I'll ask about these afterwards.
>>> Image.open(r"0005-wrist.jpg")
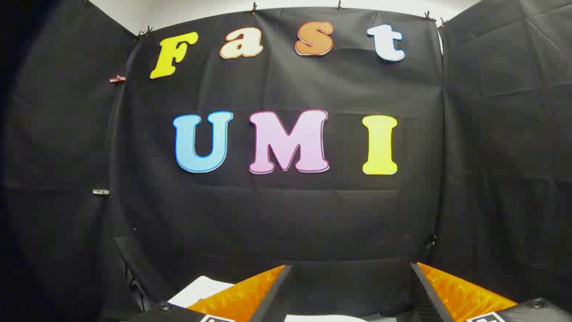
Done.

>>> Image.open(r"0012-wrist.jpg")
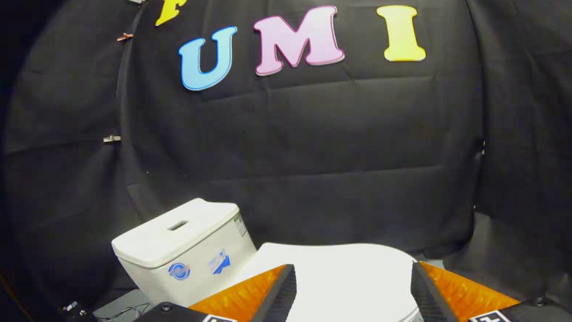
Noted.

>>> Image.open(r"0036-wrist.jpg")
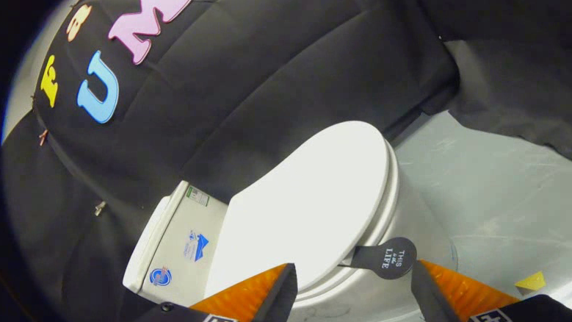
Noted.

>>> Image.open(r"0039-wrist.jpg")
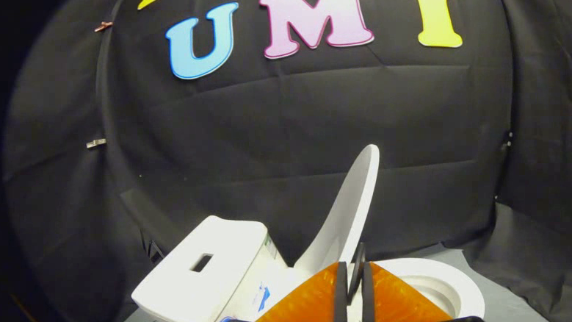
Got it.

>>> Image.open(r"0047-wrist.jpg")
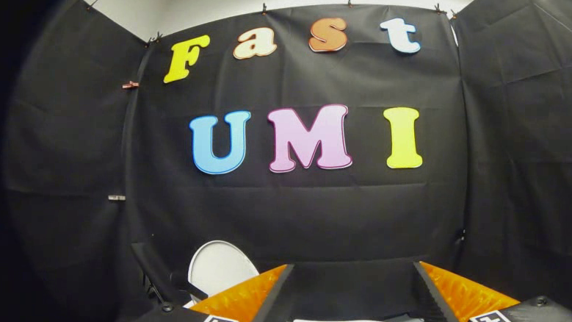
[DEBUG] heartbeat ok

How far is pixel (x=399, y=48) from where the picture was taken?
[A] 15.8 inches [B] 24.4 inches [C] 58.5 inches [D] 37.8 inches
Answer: D
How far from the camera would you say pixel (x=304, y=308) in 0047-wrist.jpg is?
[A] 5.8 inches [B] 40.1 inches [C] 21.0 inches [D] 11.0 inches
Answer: B
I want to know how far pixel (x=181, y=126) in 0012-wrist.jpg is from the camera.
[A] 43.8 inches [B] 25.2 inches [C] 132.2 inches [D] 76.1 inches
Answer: A
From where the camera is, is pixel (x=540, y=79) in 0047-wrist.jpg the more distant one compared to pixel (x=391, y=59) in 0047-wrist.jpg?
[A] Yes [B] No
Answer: B
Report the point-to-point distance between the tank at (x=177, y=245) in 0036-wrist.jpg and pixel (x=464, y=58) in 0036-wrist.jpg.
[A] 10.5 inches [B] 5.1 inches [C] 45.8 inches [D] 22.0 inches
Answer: C
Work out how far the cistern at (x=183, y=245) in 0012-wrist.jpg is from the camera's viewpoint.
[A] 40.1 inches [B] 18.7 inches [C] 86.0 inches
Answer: B
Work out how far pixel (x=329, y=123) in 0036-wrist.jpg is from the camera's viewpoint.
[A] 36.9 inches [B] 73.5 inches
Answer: A
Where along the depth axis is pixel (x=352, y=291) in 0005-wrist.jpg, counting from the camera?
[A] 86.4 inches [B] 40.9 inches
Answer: B
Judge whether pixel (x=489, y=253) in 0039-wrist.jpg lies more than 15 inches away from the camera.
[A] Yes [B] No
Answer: A
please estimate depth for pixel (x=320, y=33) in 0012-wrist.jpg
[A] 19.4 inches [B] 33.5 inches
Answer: B
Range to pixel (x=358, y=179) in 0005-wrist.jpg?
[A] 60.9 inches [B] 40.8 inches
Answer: B
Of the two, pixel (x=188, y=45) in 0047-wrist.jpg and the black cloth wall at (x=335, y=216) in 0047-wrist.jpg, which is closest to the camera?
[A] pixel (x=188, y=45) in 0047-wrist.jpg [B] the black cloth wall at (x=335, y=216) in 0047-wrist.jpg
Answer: B
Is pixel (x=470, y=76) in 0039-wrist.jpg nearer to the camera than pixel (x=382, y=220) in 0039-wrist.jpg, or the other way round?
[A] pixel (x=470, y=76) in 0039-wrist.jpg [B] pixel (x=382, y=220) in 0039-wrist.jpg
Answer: A
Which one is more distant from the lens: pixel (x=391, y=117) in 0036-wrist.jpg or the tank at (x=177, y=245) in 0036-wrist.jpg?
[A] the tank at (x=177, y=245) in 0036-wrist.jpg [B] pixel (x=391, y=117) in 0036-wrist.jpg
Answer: B
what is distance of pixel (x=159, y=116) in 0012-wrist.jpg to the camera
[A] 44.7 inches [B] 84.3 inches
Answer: A
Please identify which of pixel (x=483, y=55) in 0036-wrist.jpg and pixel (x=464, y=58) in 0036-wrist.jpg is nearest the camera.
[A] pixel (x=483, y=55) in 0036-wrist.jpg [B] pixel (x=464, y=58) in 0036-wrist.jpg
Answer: A
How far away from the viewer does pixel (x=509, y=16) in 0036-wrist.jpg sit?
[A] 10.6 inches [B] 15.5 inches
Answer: A
